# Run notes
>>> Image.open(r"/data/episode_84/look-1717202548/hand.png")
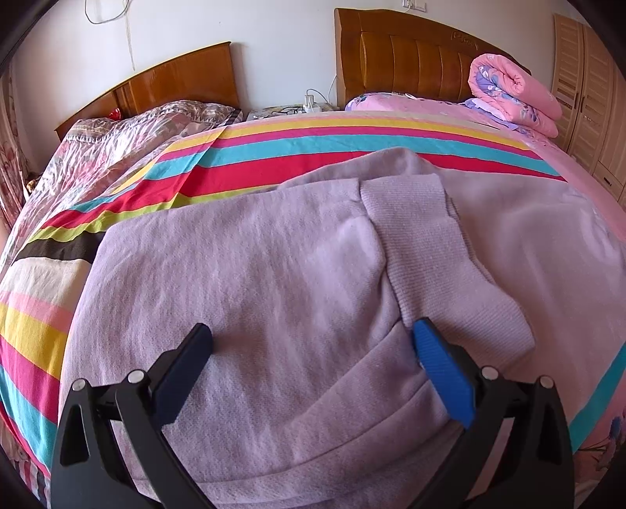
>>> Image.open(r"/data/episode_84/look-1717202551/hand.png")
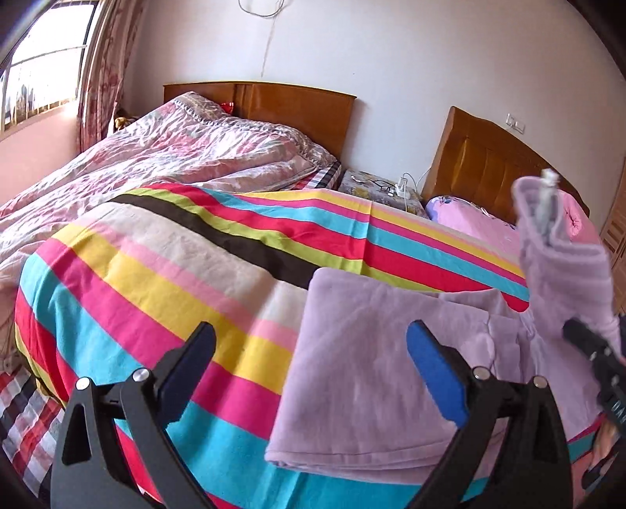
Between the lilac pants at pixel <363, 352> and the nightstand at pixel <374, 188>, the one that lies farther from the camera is the nightstand.
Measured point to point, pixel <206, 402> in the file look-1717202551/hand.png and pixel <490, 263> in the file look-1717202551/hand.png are 0.58 m apart.
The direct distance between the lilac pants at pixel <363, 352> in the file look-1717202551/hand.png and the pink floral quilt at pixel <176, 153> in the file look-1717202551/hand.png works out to 1.28 m.
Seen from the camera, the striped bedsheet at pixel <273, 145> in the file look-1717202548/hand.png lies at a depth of 0.31 m.
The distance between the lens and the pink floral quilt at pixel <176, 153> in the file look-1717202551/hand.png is 1.03 m.
